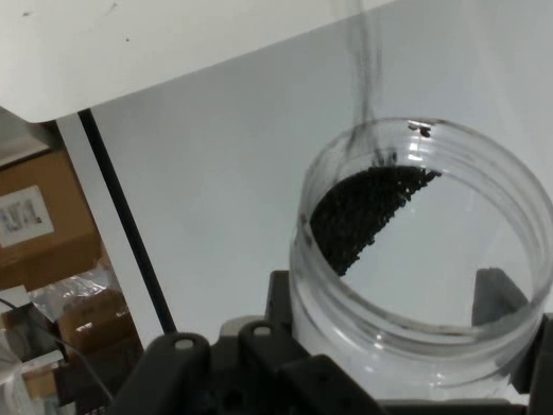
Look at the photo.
Input: the depth at the spot at 400,109? (in cm)
Output: About 110.4 centimetres.
Input: the depth at the spot at 279,23? (in cm)
Output: About 72.4 centimetres.
Input: the depth at the spot at 449,109? (in cm)
Output: About 111.1 centimetres.
Input: the depth at the spot at 542,72? (in cm)
Output: About 104.5 centimetres.
Input: the depth at the spot at 329,117? (in cm)
Output: About 109.8 centimetres.
